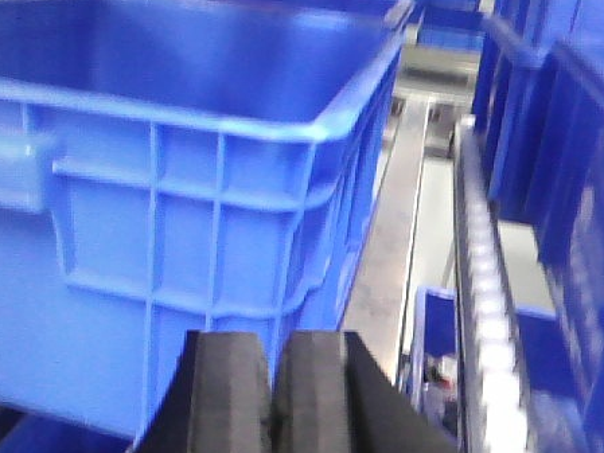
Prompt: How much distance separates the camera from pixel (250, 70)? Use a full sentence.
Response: From the look of it, pixel (250, 70) is 627 mm from the camera.

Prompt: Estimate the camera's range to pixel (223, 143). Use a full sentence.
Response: The scene depth at pixel (223, 143) is 234 mm.

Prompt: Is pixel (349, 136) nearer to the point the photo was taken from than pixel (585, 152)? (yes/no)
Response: yes

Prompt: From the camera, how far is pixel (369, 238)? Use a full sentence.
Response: Measured from the camera, pixel (369, 238) is 525 mm away.

